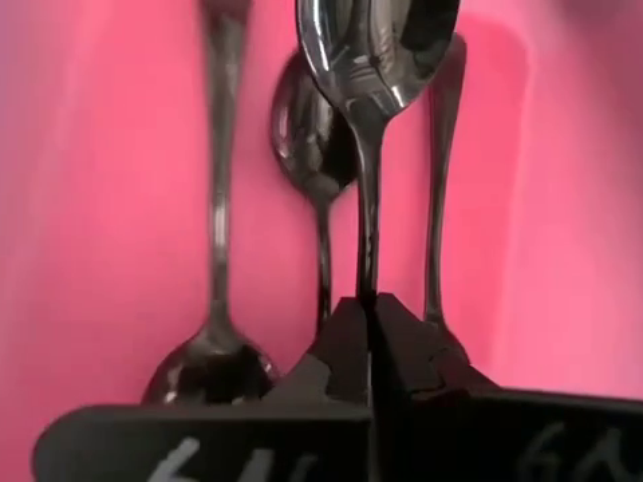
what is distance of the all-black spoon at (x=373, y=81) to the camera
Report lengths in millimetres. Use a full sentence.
The camera is separated from the all-black spoon at (x=373, y=81) by 97 millimetres.

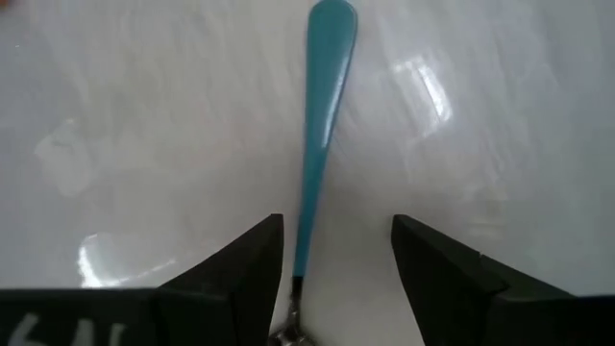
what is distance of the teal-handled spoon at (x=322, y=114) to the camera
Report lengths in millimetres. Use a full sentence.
The camera is separated from the teal-handled spoon at (x=322, y=114) by 114 millimetres.

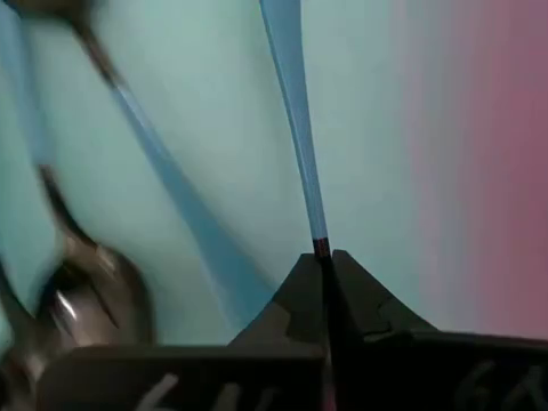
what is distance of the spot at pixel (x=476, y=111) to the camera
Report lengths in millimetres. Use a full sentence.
The camera is separated from the spot at pixel (x=476, y=111) by 135 millimetres.

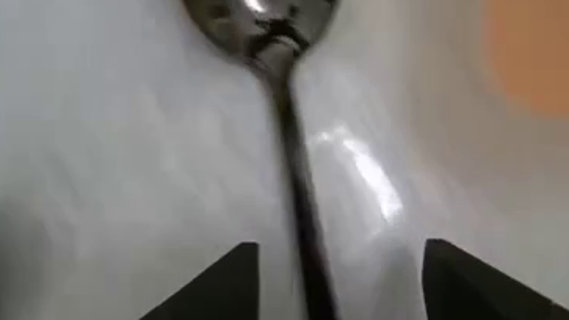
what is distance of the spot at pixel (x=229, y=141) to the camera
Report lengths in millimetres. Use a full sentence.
The camera is separated from the spot at pixel (x=229, y=141) by 126 millimetres.

